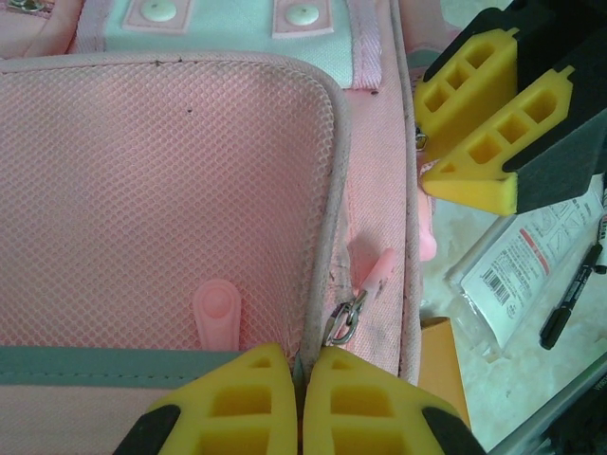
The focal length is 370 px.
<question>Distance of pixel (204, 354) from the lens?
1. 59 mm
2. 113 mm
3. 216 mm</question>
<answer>2.</answer>
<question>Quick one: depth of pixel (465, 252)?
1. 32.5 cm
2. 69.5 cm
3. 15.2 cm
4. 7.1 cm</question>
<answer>1.</answer>
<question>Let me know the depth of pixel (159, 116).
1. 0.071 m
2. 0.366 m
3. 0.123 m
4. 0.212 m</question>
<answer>3.</answer>
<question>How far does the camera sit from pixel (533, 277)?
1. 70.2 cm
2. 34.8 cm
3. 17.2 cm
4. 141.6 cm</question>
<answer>2.</answer>
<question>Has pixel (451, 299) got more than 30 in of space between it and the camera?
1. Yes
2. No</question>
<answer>2.</answer>
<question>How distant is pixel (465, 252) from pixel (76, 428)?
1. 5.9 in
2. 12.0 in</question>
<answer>2.</answer>
